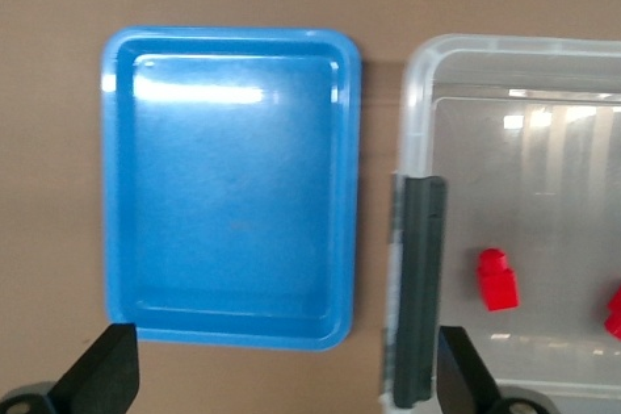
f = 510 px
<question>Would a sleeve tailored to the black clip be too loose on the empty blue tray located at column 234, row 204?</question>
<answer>no</answer>
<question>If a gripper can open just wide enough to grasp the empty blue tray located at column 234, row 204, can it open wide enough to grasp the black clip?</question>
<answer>yes</answer>
